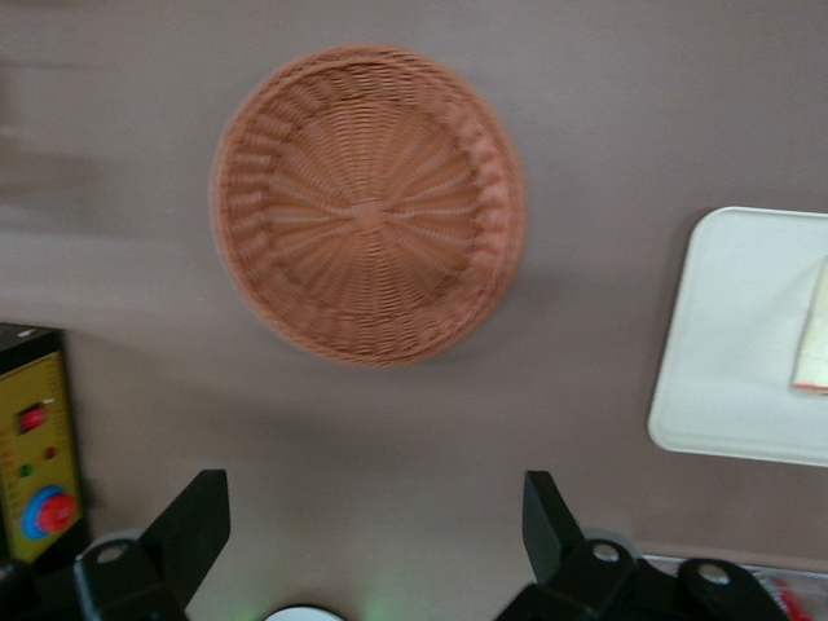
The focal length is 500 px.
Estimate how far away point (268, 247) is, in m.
0.519
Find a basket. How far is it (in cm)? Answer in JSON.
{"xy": [369, 210], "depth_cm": 50.5}
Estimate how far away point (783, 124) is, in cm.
46.2
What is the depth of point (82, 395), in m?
0.604
